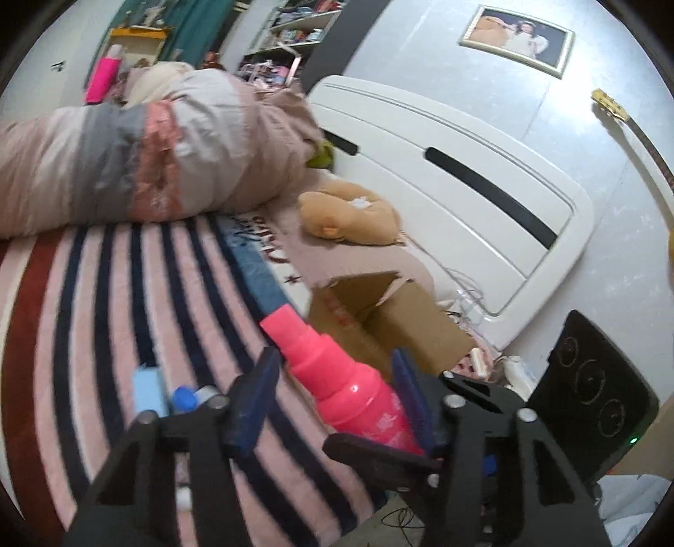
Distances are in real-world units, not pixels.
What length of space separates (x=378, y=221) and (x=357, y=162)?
466 millimetres

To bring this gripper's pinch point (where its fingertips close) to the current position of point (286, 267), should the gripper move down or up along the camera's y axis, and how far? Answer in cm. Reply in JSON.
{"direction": "up", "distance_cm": 7.3}

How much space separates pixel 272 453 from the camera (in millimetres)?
254

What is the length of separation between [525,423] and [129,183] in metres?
0.61

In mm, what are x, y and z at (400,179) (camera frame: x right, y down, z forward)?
(230, -377, 858)

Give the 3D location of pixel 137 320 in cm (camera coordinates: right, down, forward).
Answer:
(-29.1, 5.2, 29.2)

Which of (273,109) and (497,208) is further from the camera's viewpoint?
(497,208)

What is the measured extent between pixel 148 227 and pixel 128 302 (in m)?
0.23

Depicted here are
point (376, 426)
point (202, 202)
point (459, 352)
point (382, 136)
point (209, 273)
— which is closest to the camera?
point (376, 426)

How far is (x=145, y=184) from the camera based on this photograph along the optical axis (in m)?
0.39

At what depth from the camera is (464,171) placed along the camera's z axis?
707 millimetres

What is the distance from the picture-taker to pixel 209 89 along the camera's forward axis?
15.12 inches

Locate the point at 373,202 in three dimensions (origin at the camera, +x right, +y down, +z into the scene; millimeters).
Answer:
(111, -248, 749)

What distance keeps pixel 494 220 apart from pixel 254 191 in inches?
27.05

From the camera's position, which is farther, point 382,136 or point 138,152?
point 382,136

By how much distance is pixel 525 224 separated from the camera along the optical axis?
0.59m

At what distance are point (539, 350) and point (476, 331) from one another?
26.9 centimetres

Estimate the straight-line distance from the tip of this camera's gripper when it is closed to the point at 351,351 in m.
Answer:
0.12

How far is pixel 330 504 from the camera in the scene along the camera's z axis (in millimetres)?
225

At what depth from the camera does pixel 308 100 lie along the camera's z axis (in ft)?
3.91

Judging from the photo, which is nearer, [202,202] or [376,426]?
[376,426]

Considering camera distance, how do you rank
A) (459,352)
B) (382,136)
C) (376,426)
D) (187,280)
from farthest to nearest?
(382,136) → (187,280) → (459,352) → (376,426)

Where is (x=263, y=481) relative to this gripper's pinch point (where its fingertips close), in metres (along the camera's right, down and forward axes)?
(-0.081, 0.186, 0.088)

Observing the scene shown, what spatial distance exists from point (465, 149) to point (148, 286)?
93.8 centimetres

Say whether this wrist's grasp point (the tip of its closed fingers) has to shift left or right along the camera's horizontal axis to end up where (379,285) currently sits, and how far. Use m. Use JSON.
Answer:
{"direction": "right", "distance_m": 0.059}

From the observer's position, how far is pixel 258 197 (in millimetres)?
634

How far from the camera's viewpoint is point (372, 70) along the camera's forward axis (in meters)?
1.05
